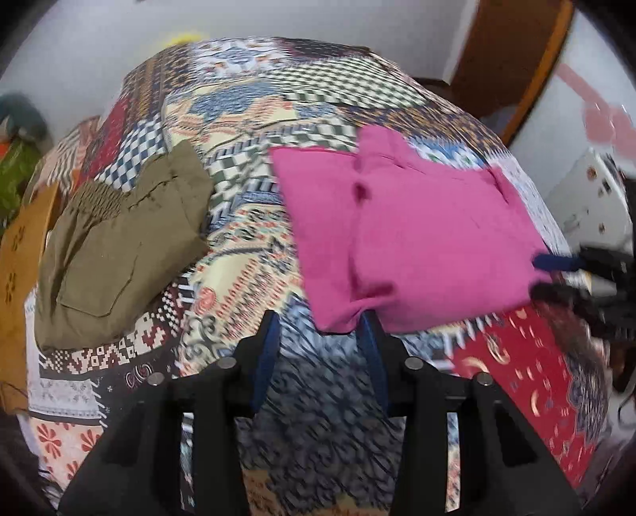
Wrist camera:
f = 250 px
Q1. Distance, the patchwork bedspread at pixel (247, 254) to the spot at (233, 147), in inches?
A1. 6.1 in

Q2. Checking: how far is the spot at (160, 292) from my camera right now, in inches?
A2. 6.2 in

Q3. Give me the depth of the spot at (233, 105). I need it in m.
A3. 0.260 m

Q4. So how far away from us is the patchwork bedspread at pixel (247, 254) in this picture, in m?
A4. 0.155 m

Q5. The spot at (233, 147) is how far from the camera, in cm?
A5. 24.1 cm

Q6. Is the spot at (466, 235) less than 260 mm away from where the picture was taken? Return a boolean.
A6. True

